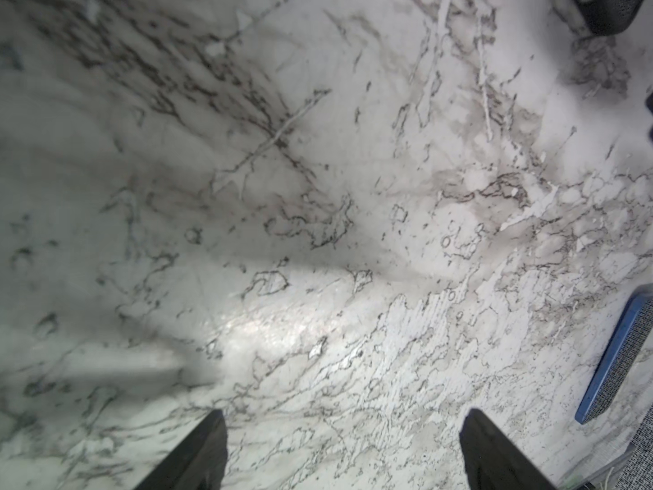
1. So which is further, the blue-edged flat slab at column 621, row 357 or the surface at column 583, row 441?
the surface at column 583, row 441
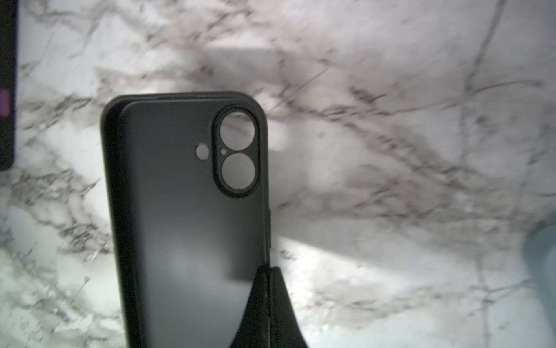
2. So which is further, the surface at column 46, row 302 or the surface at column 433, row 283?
the surface at column 46, row 302
